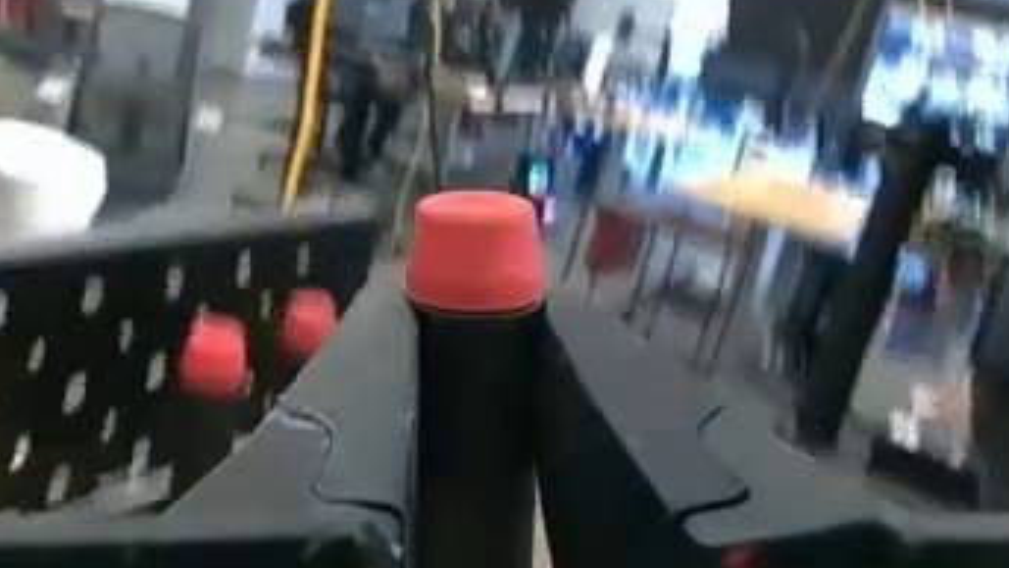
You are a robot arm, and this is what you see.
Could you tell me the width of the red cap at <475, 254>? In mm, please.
13 mm.
